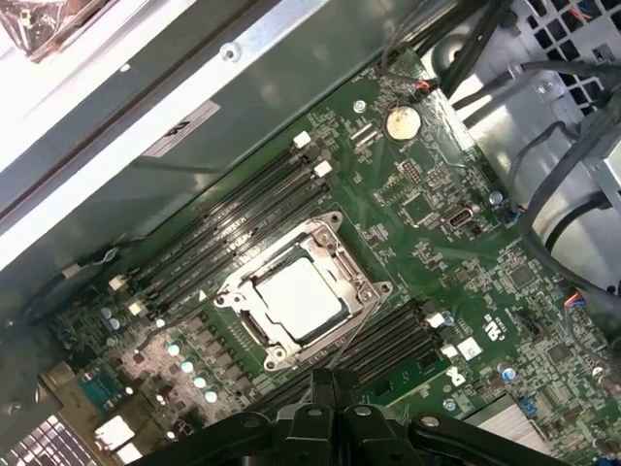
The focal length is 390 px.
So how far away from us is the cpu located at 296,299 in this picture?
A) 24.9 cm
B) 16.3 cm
A
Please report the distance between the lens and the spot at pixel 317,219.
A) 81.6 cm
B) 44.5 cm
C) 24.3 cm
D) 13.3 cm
C
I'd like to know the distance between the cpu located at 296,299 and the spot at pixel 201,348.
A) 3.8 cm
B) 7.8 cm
B
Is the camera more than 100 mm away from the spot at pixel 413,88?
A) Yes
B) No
A
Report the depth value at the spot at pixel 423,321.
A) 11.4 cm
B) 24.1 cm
B
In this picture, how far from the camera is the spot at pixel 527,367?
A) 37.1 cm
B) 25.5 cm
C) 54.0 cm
B
